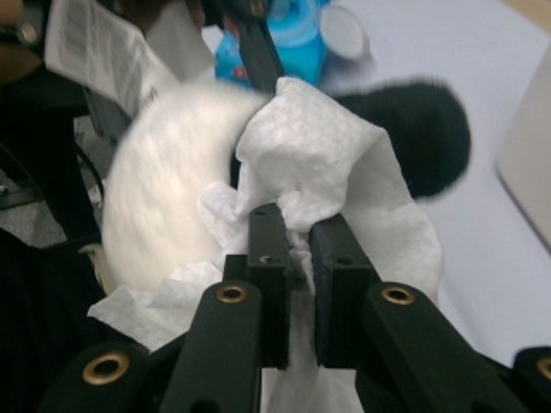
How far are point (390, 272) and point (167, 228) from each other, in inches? 2.7 in
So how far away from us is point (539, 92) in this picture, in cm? 27.2 cm
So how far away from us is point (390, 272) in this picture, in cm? 10.9 cm
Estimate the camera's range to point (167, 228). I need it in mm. 119 mm
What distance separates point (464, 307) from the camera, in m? 0.277 m
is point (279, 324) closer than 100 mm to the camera yes
